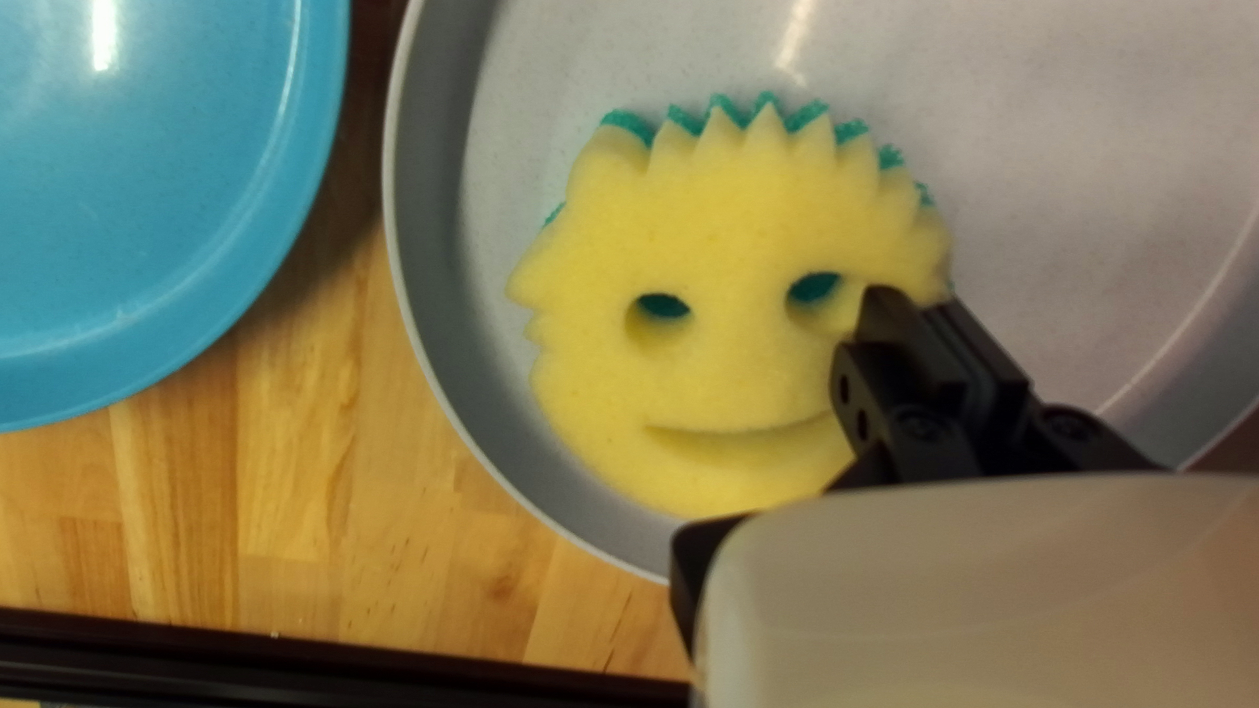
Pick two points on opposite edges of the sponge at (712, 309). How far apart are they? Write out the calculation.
True size ~ 9.9 cm
Opposite edges: (609, 485), (827, 115)
Size in pixels = sqrt((827 - 609)**2 + (485 - 115)**2) = 429 px
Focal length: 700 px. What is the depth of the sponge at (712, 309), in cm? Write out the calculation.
Depth = focal length * true size / size in pixels = 700 * 9.9 / 429 = 16.2 cm
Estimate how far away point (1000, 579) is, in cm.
6.8
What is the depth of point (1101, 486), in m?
0.078
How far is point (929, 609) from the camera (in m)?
0.066
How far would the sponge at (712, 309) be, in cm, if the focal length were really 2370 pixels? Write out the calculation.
Depth = focal length * true size / size in pixels = 2370 * 9.9 / 429 = 54.7 cm
